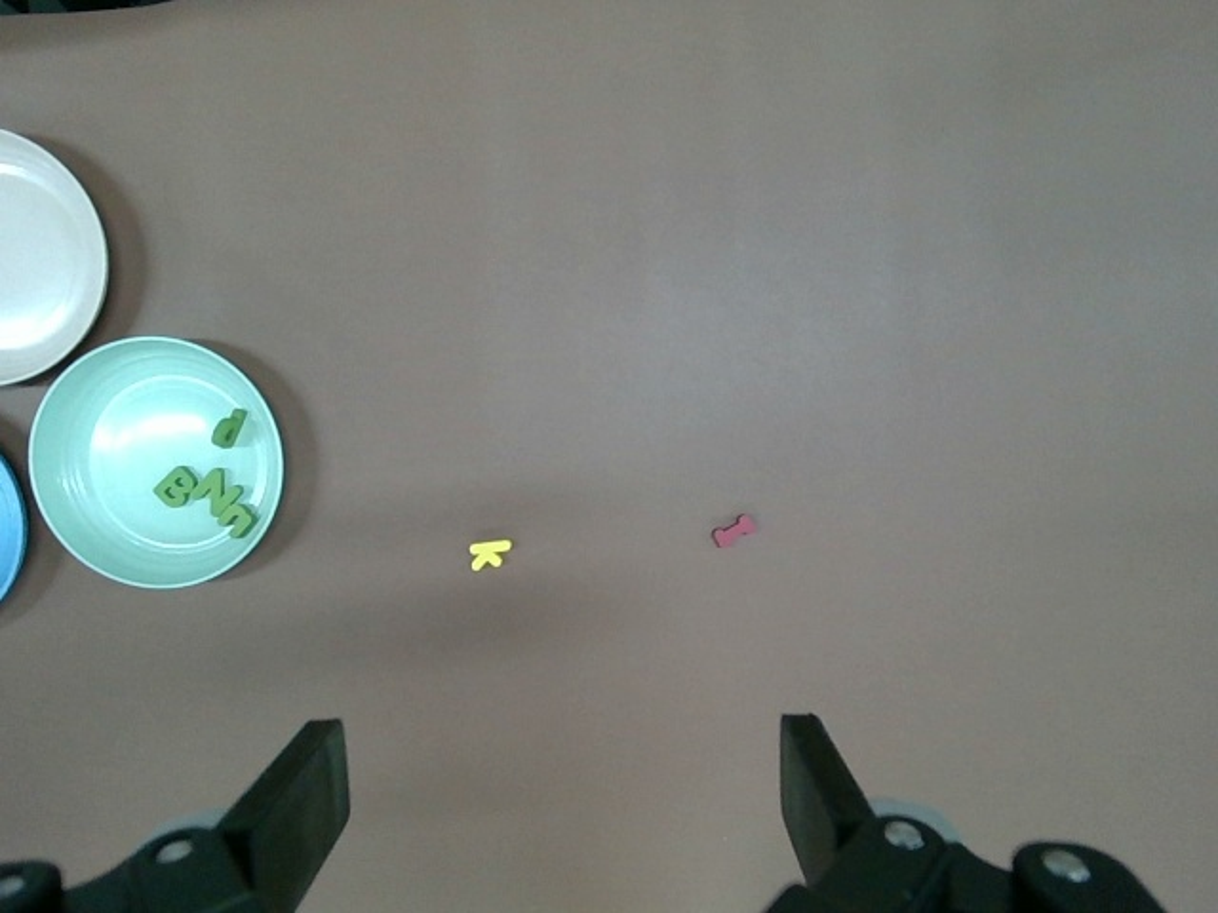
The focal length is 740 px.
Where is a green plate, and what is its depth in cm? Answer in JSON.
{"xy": [134, 413], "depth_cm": 58.8}
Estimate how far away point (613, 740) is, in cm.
62.0
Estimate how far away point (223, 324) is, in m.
0.589
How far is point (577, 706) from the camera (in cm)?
61.7
